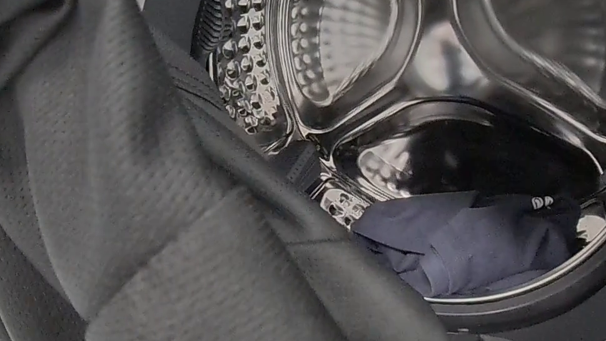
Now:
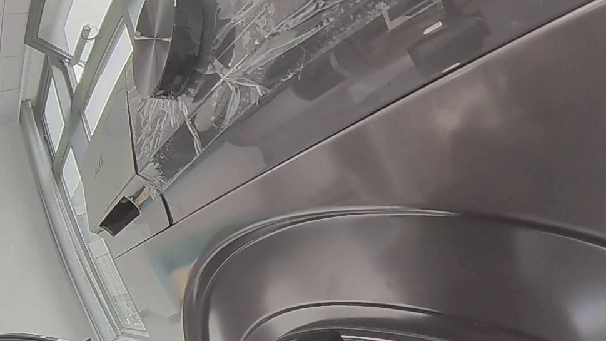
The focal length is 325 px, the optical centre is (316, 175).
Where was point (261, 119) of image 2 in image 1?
out of view
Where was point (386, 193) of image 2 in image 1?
out of view
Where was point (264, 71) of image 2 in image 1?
out of view
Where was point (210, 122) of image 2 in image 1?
out of view
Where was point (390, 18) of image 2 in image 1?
out of view
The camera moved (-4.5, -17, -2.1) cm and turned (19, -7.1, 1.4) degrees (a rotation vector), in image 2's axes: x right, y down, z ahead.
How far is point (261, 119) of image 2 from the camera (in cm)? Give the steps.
In image 1: out of view, so can't triangulate
Depth by eye ≈ 12.6 cm
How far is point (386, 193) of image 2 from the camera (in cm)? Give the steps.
In image 1: out of view, so can't triangulate
Depth by eye ≈ 10.5 cm
